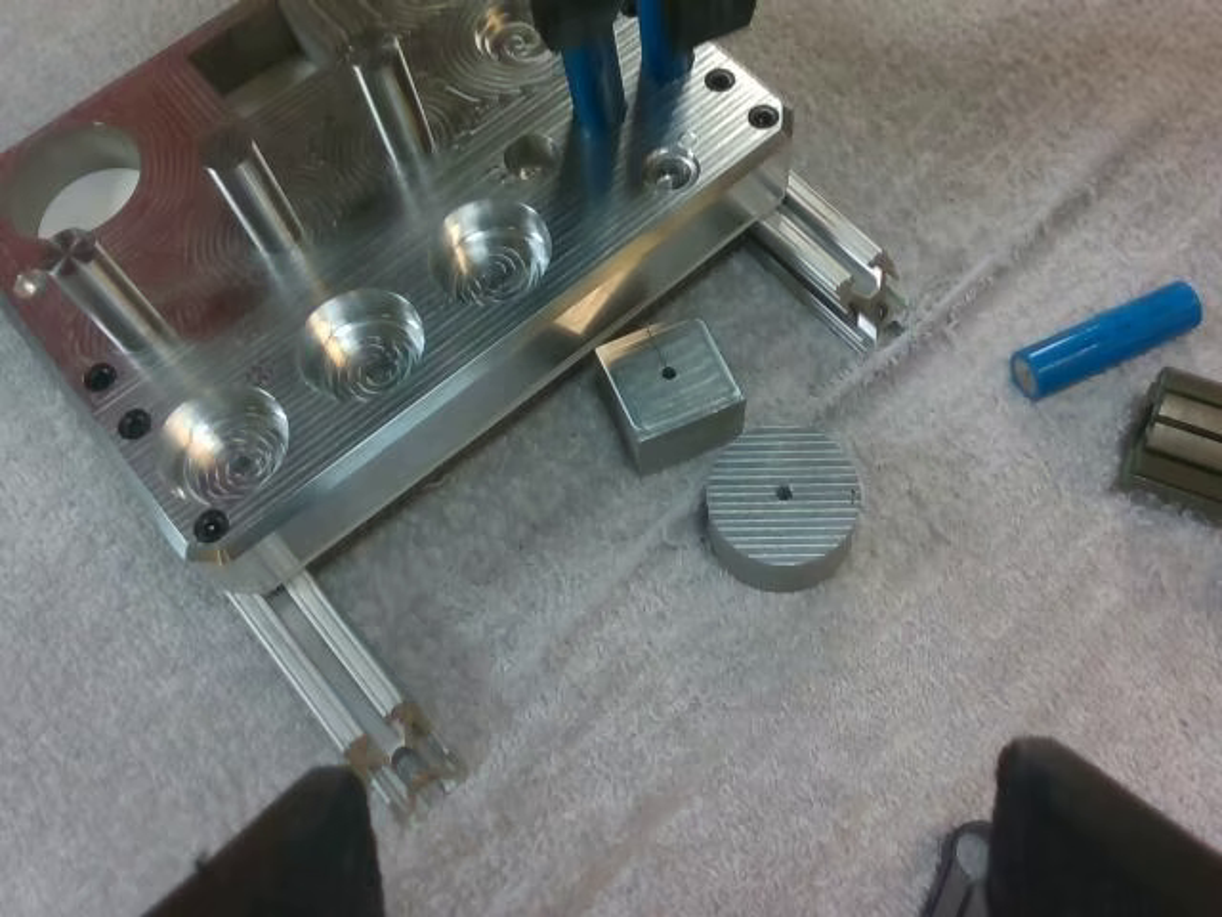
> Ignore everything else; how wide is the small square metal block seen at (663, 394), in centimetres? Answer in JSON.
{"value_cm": 4.2}
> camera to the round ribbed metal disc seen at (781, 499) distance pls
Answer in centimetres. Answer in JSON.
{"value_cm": 37.4}
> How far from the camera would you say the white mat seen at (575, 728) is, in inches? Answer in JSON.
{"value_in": 14.8}
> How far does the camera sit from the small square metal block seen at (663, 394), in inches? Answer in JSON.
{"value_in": 15.4}
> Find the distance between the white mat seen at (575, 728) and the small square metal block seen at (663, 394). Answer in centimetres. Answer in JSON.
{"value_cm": 11.4}
